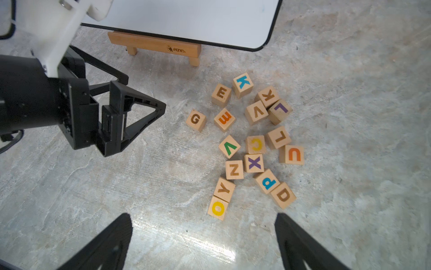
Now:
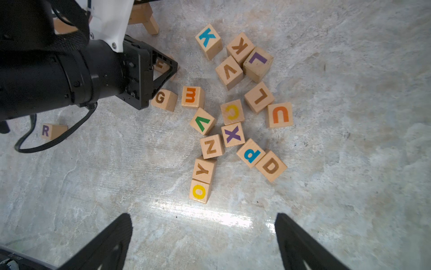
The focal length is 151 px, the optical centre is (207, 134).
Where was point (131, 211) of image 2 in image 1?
[140, 219]
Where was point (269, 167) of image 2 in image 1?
[281, 196]
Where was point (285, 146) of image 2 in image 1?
[292, 180]
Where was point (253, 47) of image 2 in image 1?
[278, 98]
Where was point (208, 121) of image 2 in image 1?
[235, 147]
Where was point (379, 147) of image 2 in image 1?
[361, 194]
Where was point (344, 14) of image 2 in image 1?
[341, 91]
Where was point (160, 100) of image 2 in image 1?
[195, 121]
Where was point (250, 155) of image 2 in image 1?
[267, 183]
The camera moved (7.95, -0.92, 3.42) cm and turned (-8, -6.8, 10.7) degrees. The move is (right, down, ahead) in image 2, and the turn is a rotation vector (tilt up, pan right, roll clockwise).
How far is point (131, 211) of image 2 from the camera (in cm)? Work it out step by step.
In image 1: (140, 219)
Lens distortion: small, but non-square pixels can throw off triangulation
Estimated depth ≈ 29.3 cm
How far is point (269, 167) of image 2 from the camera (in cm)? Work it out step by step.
In image 1: (281, 196)
Lens distortion: small, but non-square pixels can throw off triangulation
Estimated depth ≈ 20.6 cm
